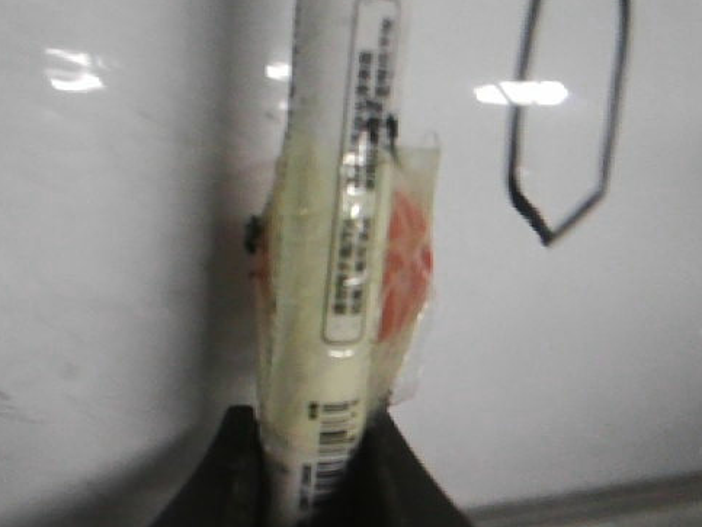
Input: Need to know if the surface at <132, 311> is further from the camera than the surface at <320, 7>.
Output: Yes.
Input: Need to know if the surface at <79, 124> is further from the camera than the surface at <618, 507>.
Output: No.
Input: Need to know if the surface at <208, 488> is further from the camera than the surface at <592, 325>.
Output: No.
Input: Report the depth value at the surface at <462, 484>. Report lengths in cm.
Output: 16.7 cm.
